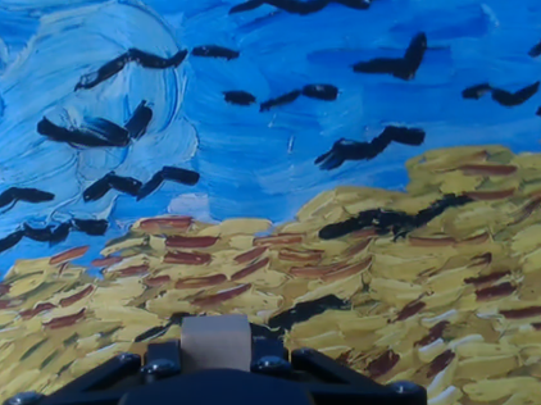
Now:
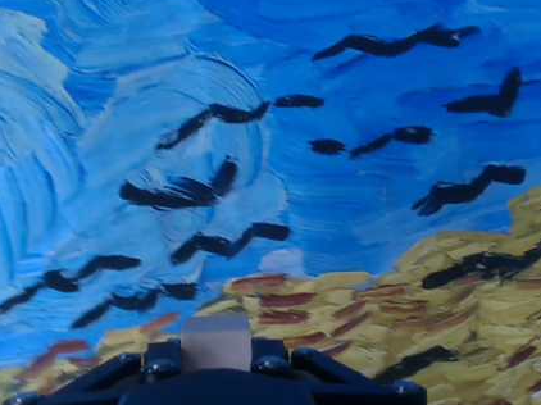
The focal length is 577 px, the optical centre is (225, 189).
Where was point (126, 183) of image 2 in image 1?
[44, 120]
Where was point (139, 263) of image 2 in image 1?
[52, 197]
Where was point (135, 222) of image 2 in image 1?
[51, 157]
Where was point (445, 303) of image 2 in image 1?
[340, 254]
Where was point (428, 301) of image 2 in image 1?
[324, 251]
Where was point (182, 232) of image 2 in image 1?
[96, 171]
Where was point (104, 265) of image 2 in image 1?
[19, 197]
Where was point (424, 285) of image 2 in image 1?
[321, 235]
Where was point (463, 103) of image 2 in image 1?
[369, 64]
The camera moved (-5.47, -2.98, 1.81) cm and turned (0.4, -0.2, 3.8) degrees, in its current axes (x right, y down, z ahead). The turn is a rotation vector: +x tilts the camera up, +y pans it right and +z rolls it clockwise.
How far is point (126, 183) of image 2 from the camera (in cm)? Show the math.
Match in image 1: (44, 120)
Lens distortion: small
With the camera's turn undone = (44, 120) rotated by (-0.4, 0.2, -3.8) degrees = (42, 136)
Disparity in x = 42 - 126 = -84 px
Pixels from centre = 42 - 225 = -183 px
Depth = (focal length * move right - pixels from centre * move ahead) / disparity = (577 * (-5.47) - (-183) * 1.81) / (-84) = (-3156.19 - (-331.23)) / (-84) = -2824.96 / (-84) = 33.6 cm
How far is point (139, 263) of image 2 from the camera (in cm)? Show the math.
Match in image 1: (52, 197)
Lens distortion: small
With the camera's turn undone = (52, 197) rotated by (-0.4, 0.2, -3.8) degrees = (55, 212)
Disparity in x = 55 - 139 = -84 px
Pixels from centre = 55 - 225 = -170 px
Depth = (focal length * move right - pixels from centre * move ahead) / disparity = (577 * (-5.47) - (-170) * 1.81) / (-84) = (-3156.19 - (-307.7)) / (-84) = -2848.49 / (-84) = 33.9 cm
